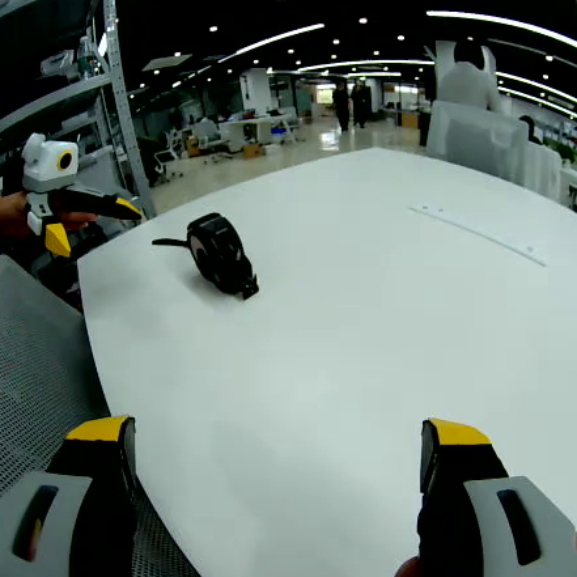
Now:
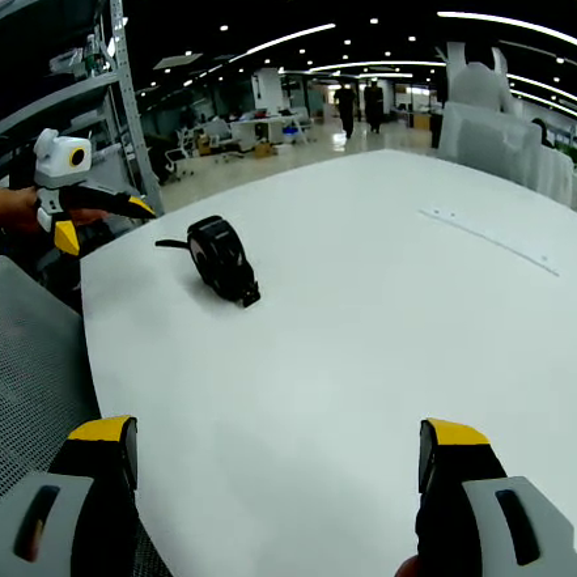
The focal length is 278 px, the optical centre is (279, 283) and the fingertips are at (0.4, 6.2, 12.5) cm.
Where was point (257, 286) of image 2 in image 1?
[255, 279]
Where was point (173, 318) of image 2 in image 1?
[171, 315]
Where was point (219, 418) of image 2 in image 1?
[218, 417]
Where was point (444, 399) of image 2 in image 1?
[440, 397]
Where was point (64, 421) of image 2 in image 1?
[69, 418]
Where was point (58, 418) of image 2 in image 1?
[62, 414]
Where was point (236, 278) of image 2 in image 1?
[235, 272]
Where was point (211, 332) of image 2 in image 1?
[209, 329]
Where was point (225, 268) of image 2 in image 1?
[225, 263]
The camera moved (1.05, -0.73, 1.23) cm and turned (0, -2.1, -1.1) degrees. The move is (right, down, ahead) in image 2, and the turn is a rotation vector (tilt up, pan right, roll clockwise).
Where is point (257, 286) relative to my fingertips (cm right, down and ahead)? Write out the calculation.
Match in image 1: (255, 279)
Lens distortion: small
Corrected for the turn = (255, 279) rotated by (0, 2.1, 1.1) degrees = (265, 279)
Parallax in x = 265 - 257 = 8 px, too small to triangulate
Estimated depth ≈ 32.4 cm
Right of the camera = (x - centre x) * depth / focal length = (257 - 279) * 32.4 / 278 = -2.6 cm
Down from the camera = (y - centre y) * depth / focal length = (286 - 283) * 32.4 / 278 = 0.3 cm
From the fingertips = (right, down, depth) - fingertips = (-2.6, 0.3, 32.4) - (0.4, 6.2, 12.5) = (-3.0, -5.9, 19.9) cm
Is that point where the fingertips would close? no
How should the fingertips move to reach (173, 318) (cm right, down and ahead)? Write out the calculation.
Match in image 1: (171, 315)
Lens distortion: small
Corrected for the turn = (171, 315) rotated by (0, 2.1, 1.1) degrees = (182, 313)
Parallax in x = 182 - 173 = 9 px, too small to triangulate
Estimated depth ≈ 31.6 cm
Right of the camera ≈ -12.8 cm
Down from the camera ≈ 4.3 cm
From the fingertips = (right, down, depth) - fingertips = (-12.8, 4.3, 31.6) - (0.4, 6.2, 12.5) = (-13.2, -1.9, 19.1) cm
Is that point where the fingertips would close? no
